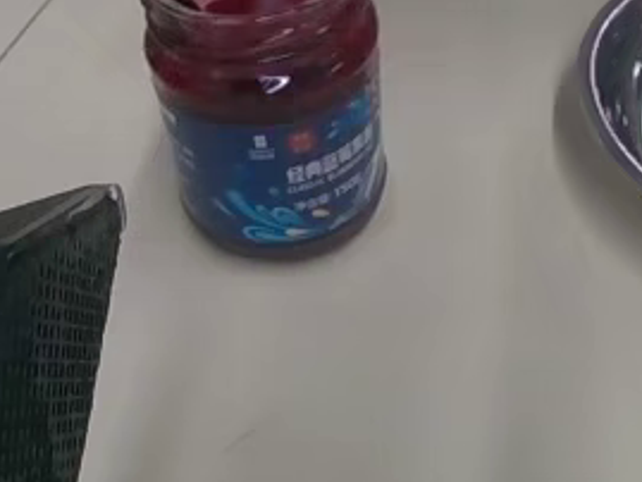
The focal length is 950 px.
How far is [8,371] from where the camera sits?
0.073m

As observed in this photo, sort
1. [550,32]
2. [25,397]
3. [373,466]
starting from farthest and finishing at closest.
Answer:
[550,32], [373,466], [25,397]

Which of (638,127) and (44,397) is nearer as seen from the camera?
(44,397)

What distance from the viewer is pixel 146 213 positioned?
0.277 meters

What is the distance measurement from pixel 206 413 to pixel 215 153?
2.45 inches

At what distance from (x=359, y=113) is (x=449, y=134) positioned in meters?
0.064

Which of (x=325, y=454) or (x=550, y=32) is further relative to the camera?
(x=550, y=32)

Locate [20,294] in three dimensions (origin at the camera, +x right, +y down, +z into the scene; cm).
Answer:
(-2.3, 0.4, 7.6)

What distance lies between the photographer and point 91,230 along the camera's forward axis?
9.3cm

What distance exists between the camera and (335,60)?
217 mm

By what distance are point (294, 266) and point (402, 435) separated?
5.8 cm

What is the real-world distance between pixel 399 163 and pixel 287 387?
82 millimetres

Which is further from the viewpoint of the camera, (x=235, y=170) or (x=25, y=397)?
(x=235, y=170)

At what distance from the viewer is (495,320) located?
0.244 m

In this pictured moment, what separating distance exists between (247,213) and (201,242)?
28 mm

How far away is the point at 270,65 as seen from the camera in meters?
0.210

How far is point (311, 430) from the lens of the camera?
22.8 centimetres

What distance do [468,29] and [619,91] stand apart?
0.231 ft

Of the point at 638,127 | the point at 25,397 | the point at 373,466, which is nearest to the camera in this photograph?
the point at 25,397

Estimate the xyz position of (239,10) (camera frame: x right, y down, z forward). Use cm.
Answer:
(-2.0, -5.7, 23.3)

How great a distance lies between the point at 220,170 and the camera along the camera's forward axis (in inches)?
9.26

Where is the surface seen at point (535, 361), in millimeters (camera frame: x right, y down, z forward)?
(53, 30, 235)

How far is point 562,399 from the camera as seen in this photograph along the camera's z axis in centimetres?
22.8
